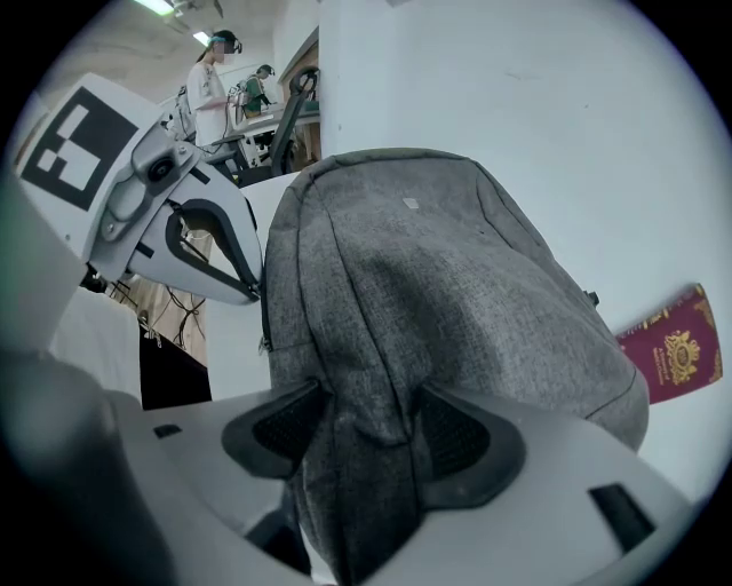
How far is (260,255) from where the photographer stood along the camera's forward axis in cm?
11.5

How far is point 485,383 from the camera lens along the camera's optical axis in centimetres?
7.4

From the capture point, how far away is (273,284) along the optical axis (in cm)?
11.1

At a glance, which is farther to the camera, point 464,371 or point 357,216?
point 357,216

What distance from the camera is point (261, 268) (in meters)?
0.118

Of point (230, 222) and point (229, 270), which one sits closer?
point (230, 222)

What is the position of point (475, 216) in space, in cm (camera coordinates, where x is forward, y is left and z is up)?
(18.1, -13.2, 9.6)

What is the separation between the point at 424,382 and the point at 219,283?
0.153m

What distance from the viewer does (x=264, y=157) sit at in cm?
185.4

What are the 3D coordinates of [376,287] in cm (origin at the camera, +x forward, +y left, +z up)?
(10.3, -0.6, 0.4)

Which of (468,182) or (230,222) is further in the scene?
(468,182)

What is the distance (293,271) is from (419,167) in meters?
0.202

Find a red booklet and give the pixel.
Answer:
(674,355)

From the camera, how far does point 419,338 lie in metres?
0.096

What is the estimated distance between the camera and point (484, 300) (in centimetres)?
9.1

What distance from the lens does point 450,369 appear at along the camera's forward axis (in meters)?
0.086

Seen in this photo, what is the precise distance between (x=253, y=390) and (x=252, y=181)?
1245 millimetres

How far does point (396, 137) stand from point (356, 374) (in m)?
0.876
